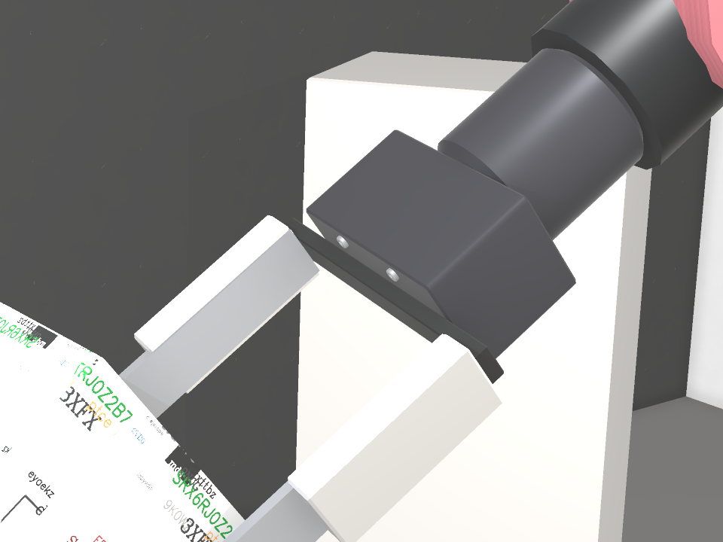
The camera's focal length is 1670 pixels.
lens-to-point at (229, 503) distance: 20.5 in.
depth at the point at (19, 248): 125.7 in.
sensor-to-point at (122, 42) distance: 127.5 in.
